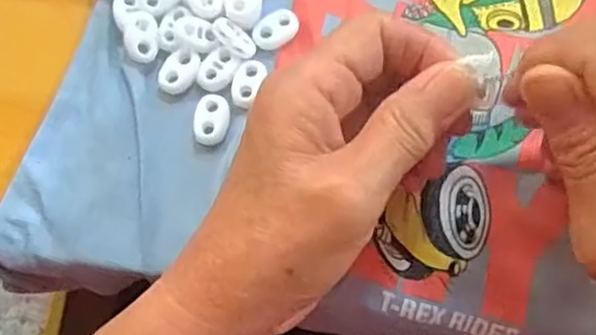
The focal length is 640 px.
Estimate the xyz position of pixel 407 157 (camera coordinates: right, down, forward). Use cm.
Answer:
(3.7, -0.3, 21.6)

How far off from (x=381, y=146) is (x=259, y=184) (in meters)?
0.04

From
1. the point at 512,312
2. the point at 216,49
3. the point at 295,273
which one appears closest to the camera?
the point at 295,273

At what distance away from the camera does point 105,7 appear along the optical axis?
29.6cm

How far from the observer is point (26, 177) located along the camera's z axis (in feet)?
0.90

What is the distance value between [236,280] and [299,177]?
40 millimetres

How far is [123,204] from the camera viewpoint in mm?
274

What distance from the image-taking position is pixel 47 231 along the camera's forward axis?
0.27 m

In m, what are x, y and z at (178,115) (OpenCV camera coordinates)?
(-0.054, -0.023, 0.285)

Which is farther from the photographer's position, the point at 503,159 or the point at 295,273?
the point at 503,159

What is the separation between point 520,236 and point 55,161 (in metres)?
0.20

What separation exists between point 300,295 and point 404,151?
0.06 metres

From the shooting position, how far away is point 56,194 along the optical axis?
27.3cm

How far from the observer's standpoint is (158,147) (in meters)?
0.28

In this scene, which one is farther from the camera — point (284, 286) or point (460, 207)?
point (460, 207)

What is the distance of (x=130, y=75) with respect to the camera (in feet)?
0.95

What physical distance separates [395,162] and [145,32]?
0.459ft

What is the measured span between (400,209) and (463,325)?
0.05 meters

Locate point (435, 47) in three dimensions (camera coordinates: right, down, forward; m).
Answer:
(0.049, -0.043, 0.227)

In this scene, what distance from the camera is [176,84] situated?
0.935ft

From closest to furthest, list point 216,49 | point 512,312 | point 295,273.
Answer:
point 295,273 < point 512,312 < point 216,49

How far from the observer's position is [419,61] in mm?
228

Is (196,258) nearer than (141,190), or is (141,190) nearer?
(196,258)
